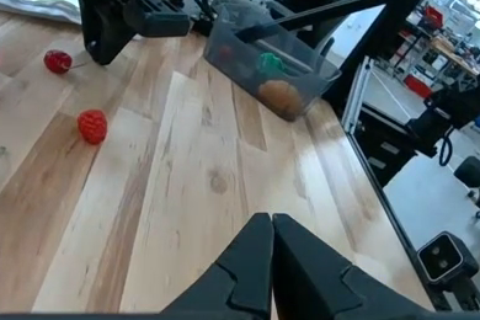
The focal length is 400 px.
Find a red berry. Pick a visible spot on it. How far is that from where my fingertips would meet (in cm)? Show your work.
Where the fingertips would meet: pixel (278, 234), depth ≈ 11.0 cm
Red berry: pixel (92, 122), depth ≈ 32.2 cm
Ahead = object depth - fingertip depth = 32.2 - 11.0 = 21.2 cm
Right of the fingertips ≈ -13.0 cm
Down from the fingertips ≈ -5.3 cm
Total distance = sqrt(ahead^2 + right^2 + down^2) = sqrt(21.2^2 + (-13.0)^2 + (-5.3)^2) = 25.4 cm
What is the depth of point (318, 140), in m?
0.60
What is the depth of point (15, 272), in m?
0.21
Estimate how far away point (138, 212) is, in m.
0.30
